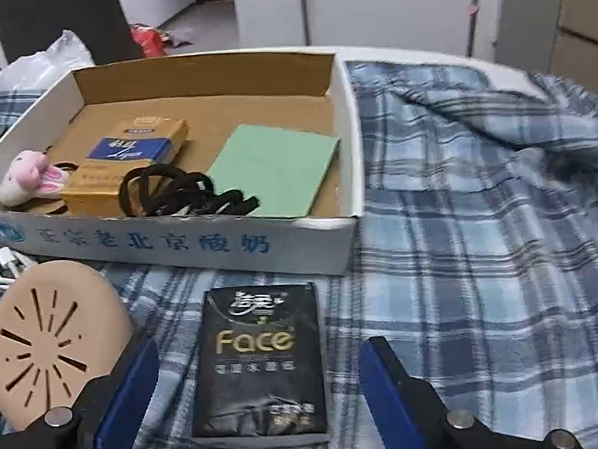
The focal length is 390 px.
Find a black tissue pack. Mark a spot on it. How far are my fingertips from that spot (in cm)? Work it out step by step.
Where the fingertips would meet: pixel (256, 347), depth ≈ 12.9 cm
Black tissue pack: pixel (260, 376), depth ≈ 13.0 cm
Ahead = object depth - fingertip depth = 13.0 - 12.9 = 0.1 cm
Right of the fingertips ≈ 0.1 cm
Down from the fingertips ≈ 1.1 cm
Total distance = sqrt(ahead^2 + right^2 + down^2) = sqrt(0.1^2 + 0.1^2 + 1.1^2) = 1.1 cm
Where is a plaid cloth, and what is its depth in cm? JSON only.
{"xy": [534, 271], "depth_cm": 15.9}
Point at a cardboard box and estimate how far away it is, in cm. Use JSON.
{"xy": [218, 90], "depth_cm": 30.5}
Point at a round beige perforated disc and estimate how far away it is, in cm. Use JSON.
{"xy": [59, 331], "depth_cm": 14.2}
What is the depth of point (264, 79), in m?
0.293
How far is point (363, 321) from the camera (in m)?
0.165
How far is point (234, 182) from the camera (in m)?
0.223
